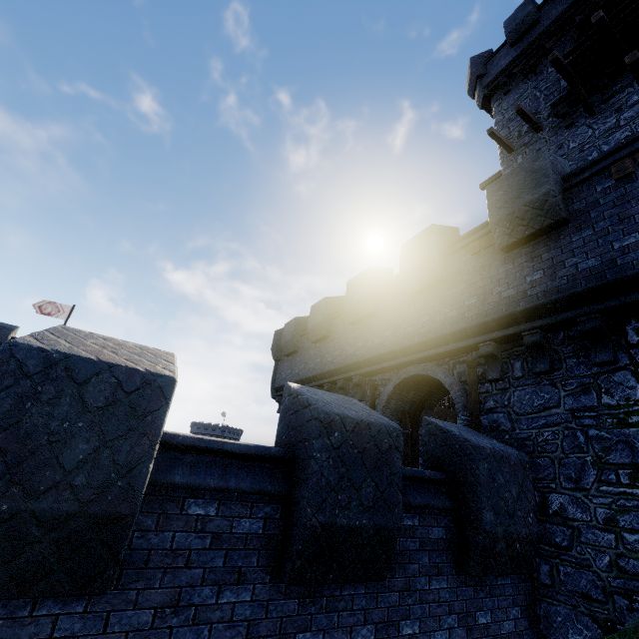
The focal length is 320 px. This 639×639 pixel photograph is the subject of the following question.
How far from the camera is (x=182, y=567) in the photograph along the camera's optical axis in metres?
3.14

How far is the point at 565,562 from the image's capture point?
525cm

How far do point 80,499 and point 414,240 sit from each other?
9.55 meters

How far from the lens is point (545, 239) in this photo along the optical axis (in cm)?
676

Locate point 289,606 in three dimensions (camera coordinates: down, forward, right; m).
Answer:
(3.16, 3.51, -0.33)

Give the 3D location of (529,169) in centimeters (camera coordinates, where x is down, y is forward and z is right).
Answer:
(-330, 702, 462)

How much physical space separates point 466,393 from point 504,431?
1.23m

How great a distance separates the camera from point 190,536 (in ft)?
10.6

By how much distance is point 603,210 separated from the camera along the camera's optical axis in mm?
5961

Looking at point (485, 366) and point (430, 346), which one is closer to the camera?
point (485, 366)

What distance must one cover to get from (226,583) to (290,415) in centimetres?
190

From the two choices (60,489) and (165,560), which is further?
(165,560)

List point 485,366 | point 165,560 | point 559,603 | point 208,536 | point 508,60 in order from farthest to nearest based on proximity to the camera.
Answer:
point 508,60
point 485,366
point 559,603
point 208,536
point 165,560

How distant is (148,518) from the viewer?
3.12 meters

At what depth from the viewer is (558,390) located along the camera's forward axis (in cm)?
611

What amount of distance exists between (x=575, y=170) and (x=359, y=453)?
7.34 meters

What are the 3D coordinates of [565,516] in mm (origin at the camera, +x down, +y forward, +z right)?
(3351, 5430, 4183)

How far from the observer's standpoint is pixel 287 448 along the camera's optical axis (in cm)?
425

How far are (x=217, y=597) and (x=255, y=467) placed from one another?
3.99ft

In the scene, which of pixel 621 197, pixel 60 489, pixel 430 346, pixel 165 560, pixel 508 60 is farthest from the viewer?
pixel 508 60

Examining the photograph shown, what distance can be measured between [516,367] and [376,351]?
4.35 meters

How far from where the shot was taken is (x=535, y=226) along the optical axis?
671 centimetres

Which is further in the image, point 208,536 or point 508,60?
point 508,60
